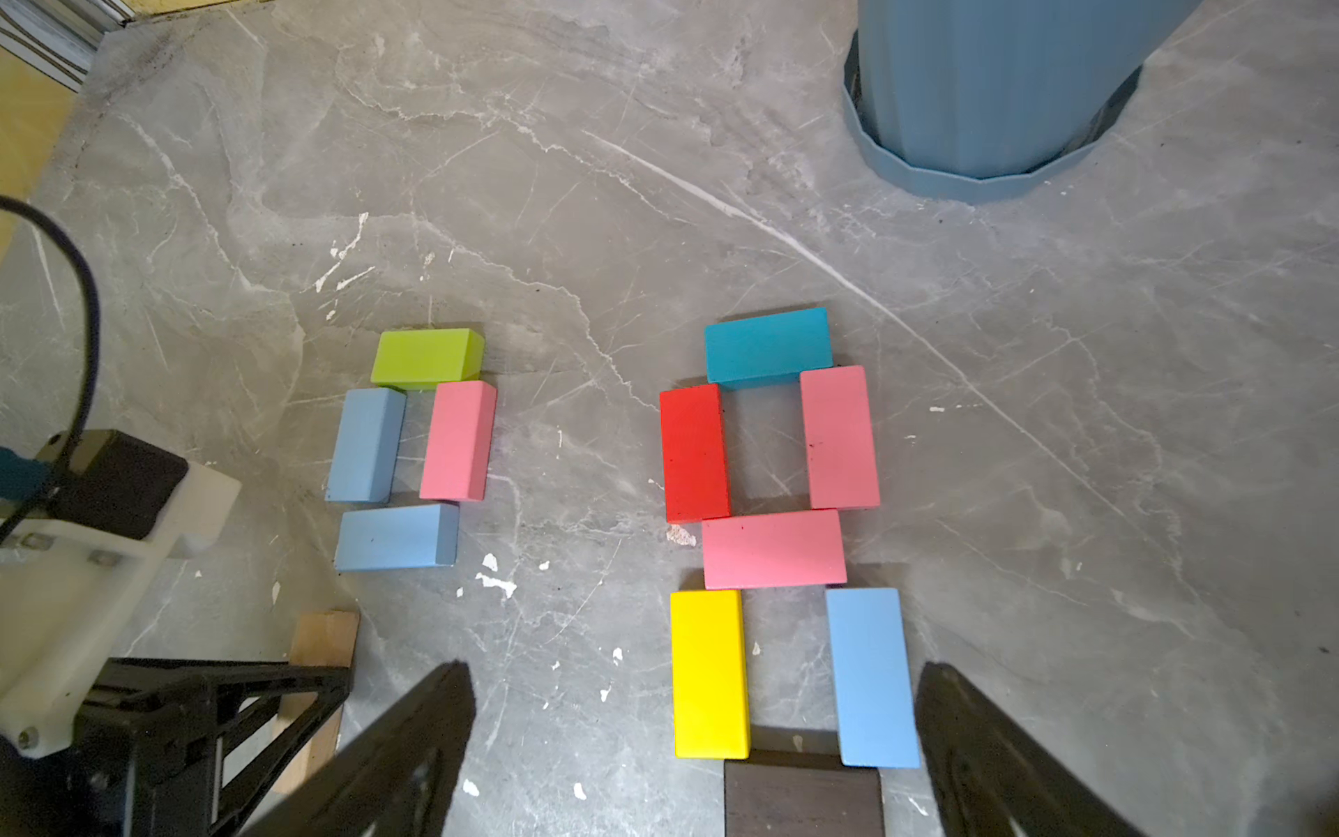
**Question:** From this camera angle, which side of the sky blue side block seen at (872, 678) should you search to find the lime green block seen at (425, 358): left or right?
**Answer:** left

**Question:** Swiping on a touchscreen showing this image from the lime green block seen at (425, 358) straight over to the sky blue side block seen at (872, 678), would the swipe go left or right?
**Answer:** right

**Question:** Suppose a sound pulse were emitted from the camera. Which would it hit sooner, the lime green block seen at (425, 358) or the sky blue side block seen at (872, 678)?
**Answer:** the sky blue side block

